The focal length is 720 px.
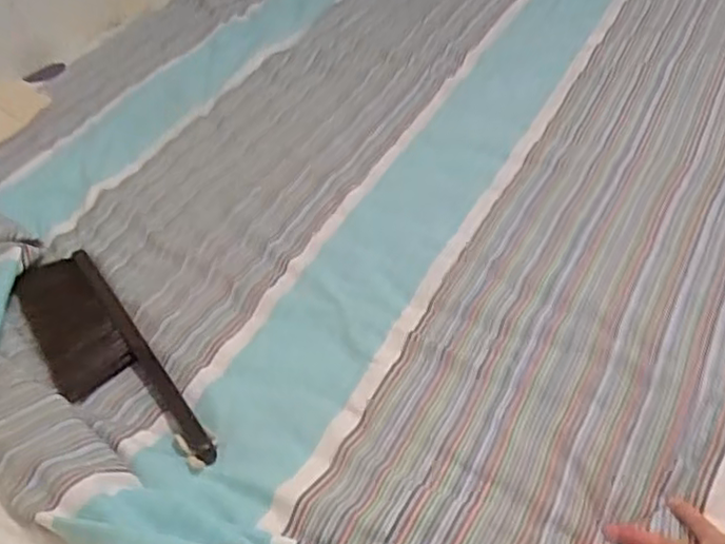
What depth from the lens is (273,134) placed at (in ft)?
3.407

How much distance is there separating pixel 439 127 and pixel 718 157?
339 millimetres

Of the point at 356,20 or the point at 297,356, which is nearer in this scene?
the point at 297,356

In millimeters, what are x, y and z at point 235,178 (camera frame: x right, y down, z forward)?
(-172, -126, 961)

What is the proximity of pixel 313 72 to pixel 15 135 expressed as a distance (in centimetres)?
48.5

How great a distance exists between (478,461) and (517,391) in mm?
80

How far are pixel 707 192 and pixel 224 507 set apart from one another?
601 mm

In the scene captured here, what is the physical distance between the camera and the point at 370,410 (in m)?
0.647

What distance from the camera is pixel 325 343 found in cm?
72.5

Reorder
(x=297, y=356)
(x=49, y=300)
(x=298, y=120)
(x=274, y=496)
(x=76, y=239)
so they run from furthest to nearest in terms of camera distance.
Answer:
(x=298, y=120)
(x=76, y=239)
(x=49, y=300)
(x=297, y=356)
(x=274, y=496)

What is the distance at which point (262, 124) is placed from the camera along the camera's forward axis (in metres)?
1.053

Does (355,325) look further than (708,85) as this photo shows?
No

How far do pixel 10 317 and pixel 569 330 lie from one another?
59.1cm

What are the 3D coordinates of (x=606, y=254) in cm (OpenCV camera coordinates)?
(25.5, -1.8, 75.8)

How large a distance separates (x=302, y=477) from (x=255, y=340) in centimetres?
17.0

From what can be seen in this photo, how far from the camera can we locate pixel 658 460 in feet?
1.973

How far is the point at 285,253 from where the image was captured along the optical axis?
83.2cm

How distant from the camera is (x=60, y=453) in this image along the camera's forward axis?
60.6 centimetres

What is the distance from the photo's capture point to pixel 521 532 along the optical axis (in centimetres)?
56.5

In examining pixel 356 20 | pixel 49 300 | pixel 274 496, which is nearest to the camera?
pixel 274 496

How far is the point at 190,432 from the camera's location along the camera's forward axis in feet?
2.097

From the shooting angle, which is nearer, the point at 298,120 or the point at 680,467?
the point at 680,467

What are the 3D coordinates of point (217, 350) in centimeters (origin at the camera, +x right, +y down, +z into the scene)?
(-14.7, 7.9, 72.1)
